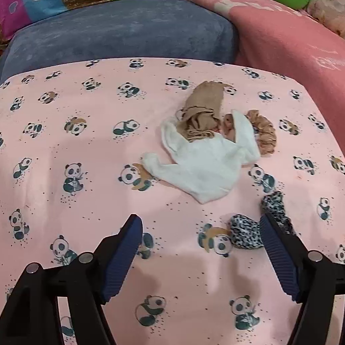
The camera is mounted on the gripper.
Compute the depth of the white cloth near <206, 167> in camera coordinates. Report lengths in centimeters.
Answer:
20.5 cm
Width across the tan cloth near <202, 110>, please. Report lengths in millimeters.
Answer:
43 mm
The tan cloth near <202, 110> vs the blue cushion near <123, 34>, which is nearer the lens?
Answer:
The tan cloth
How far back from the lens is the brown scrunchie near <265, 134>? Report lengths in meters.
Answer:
0.247 m
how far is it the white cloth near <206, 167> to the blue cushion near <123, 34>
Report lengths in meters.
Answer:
0.422 m
